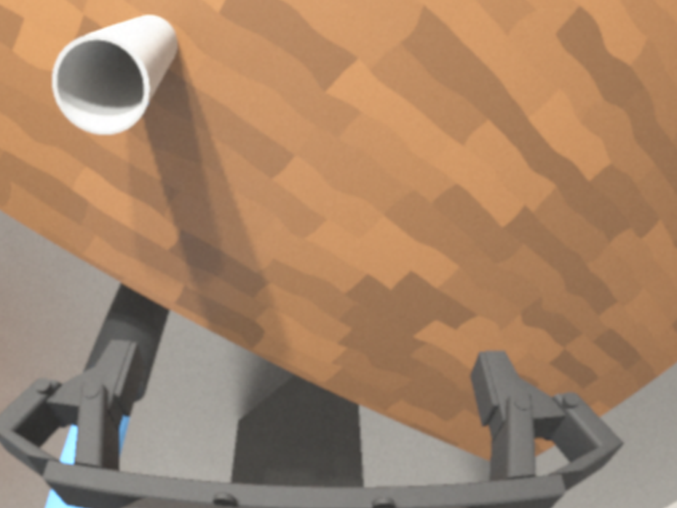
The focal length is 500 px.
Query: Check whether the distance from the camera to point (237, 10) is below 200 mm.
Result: no
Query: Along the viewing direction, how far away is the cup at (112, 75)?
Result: 346 mm
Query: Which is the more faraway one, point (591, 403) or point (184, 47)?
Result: point (591, 403)
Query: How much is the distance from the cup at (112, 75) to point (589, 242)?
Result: 501 mm
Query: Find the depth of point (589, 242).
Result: 514 mm
